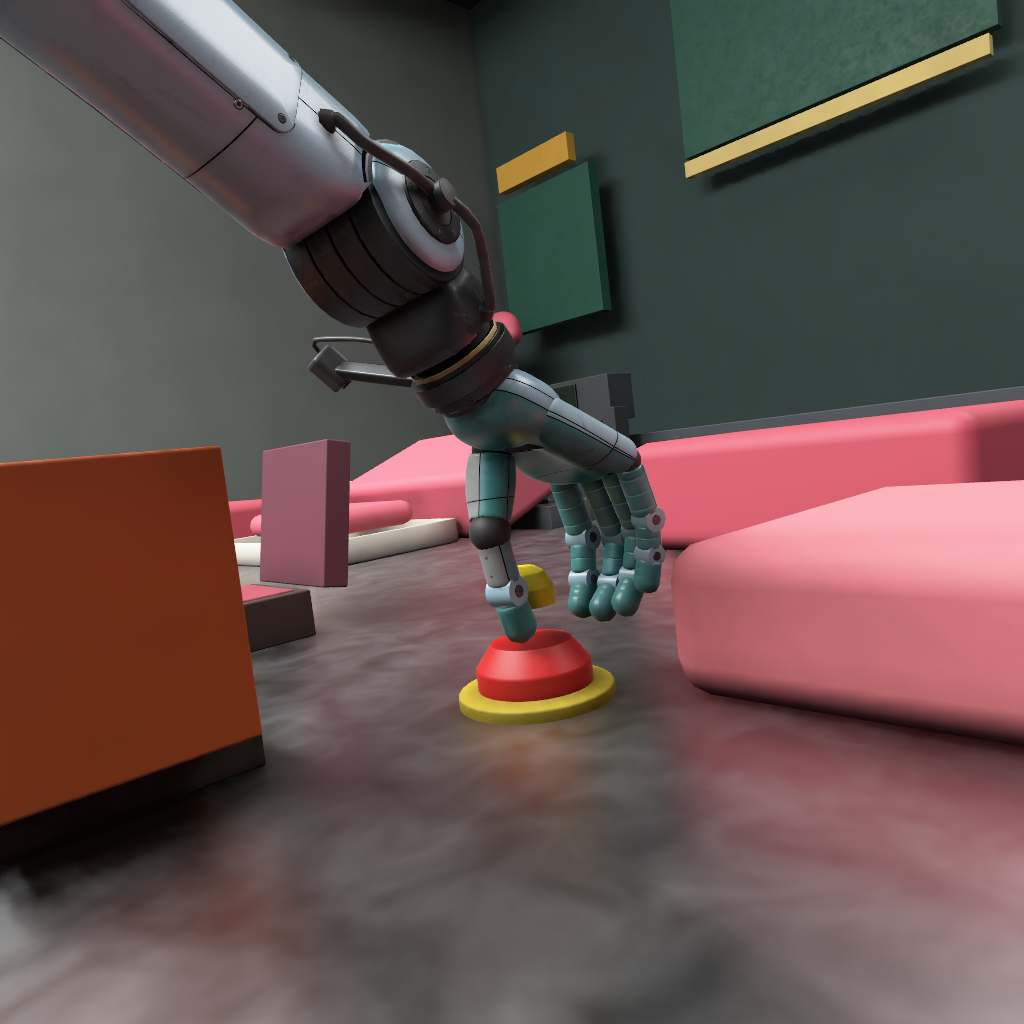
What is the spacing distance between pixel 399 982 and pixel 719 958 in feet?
0.343

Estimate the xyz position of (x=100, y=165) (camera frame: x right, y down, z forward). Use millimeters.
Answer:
(-1769, -1490, 3312)

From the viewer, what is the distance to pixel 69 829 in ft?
1.285

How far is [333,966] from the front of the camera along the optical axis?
0.872ft

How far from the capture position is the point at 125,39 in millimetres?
283

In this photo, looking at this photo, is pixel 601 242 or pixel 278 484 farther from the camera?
pixel 601 242

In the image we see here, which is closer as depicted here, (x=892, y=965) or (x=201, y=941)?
(x=892, y=965)

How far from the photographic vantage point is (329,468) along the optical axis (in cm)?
83.0

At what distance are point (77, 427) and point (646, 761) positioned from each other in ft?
11.267

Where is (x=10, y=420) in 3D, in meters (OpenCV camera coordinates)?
(-1.998, -0.364, 3.069)

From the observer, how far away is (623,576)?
0.531m

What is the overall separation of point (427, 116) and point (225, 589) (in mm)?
4738

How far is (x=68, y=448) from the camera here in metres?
3.204

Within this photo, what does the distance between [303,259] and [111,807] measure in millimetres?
303

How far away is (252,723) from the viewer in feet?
1.331

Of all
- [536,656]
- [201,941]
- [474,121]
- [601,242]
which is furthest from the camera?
[474,121]

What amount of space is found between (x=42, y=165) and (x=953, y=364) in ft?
12.386

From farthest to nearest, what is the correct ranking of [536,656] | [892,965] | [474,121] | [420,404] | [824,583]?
[474,121]
[420,404]
[536,656]
[824,583]
[892,965]

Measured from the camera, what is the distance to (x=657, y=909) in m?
0.276

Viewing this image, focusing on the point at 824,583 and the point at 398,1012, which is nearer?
the point at 398,1012

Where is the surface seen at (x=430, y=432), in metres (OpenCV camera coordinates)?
(-0.472, -0.460, 4.458)

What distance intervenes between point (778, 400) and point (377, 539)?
269.7 cm

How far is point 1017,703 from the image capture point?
1.149 ft
